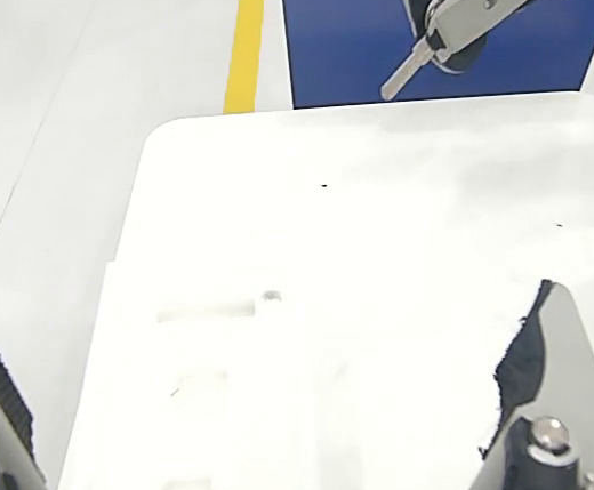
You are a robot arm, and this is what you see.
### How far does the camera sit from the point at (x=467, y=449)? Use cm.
44.9 cm

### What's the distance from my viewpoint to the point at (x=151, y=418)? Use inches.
17.7 in

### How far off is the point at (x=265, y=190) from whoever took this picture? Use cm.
65.4 cm

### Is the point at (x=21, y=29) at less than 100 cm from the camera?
no

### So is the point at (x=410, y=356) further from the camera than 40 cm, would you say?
yes

